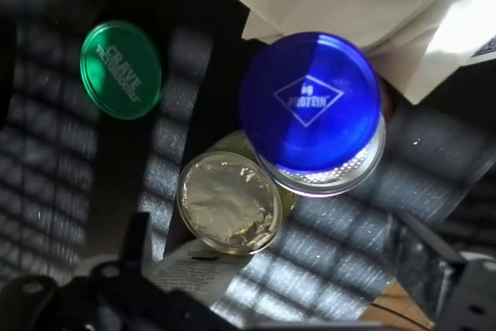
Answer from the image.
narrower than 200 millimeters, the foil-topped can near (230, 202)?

yes

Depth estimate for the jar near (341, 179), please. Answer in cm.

~27.6 centimeters

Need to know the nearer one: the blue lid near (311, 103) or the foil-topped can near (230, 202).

the blue lid

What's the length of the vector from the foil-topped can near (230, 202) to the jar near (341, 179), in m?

~0.086 meters

